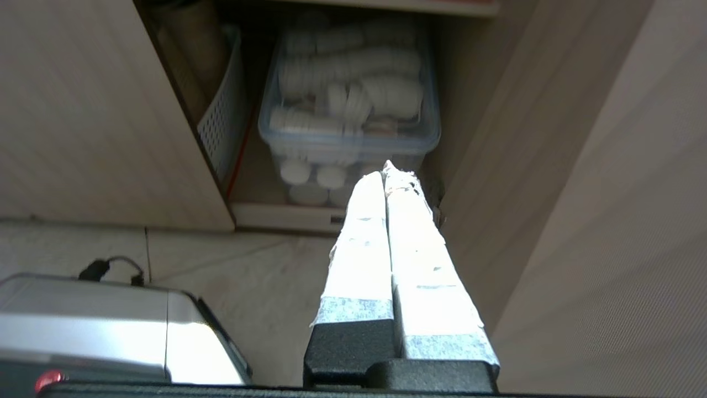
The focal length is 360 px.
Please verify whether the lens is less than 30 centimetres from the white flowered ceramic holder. Not in the image
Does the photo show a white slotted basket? Yes
